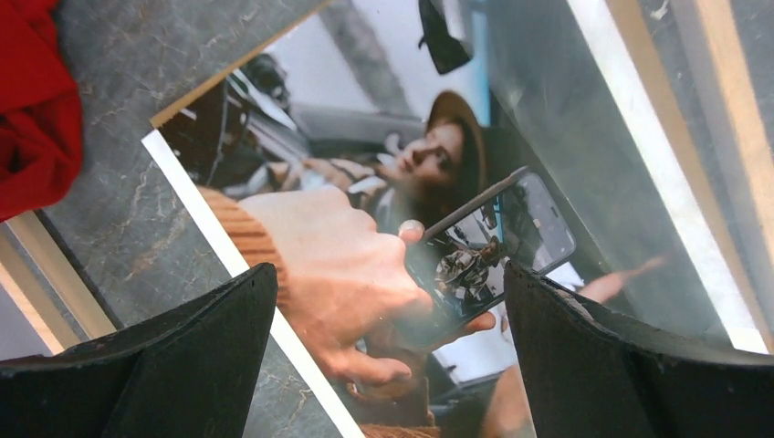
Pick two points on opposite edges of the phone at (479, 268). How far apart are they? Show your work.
Actual size ≈ 6.9 cm
Opposite edges: (446, 218), (500, 301)
Apparent size = √((500 - 446)² + (301 - 218)²) = 99 px
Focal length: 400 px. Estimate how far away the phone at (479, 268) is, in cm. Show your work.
Depth = focal length · actual size / apparent size = 400 · 6.9 / 99 = 27.9 cm
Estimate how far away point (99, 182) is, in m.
0.291
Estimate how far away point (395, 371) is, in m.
0.296
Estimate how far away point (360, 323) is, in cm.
29.0
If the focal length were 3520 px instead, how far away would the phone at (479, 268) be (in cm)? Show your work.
Depth = focal length · actual size / apparent size = 3520 · 6.9 / 99 = 245.3 cm
